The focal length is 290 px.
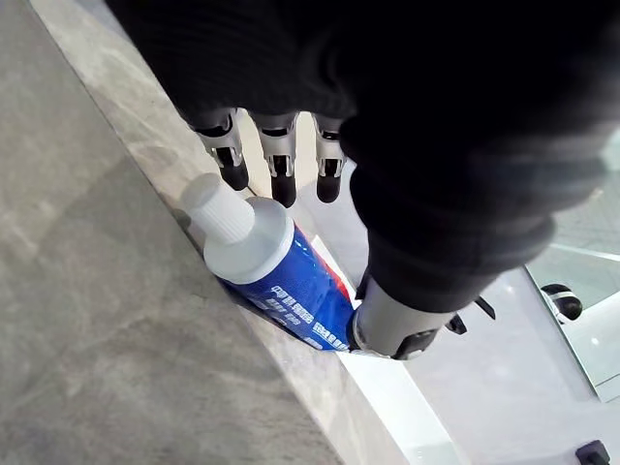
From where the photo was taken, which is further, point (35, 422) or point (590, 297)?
point (590, 297)

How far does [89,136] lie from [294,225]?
7.7 centimetres

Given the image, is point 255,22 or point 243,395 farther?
point 243,395

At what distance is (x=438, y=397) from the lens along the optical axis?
61.7 cm

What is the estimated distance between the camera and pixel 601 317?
1.917 ft

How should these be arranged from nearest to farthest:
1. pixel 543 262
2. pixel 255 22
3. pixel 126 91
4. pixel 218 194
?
1. pixel 255 22
2. pixel 218 194
3. pixel 126 91
4. pixel 543 262

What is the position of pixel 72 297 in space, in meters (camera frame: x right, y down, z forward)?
(-0.088, 0.020, 0.107)

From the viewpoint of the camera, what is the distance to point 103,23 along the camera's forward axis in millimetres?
144

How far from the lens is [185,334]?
4.22 inches

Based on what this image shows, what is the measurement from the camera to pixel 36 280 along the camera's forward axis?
0.11 meters

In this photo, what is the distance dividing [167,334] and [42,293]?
0.05 m

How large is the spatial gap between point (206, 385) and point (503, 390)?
0.70 m

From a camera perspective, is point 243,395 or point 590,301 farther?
point 590,301

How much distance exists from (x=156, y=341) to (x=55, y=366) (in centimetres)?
4.2

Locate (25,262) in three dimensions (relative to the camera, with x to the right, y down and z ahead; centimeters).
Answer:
(-10.5, 0.6, 10.6)

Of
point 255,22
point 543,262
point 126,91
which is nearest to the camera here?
point 255,22

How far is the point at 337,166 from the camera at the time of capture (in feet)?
0.51

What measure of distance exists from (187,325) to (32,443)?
8.5 cm

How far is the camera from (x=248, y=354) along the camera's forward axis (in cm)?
10.8

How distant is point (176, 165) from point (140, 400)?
0.10 meters

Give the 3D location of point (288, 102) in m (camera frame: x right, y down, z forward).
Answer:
(-0.007, -0.033, 0.069)

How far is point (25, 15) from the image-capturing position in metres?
0.10

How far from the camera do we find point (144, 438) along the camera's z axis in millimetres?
114
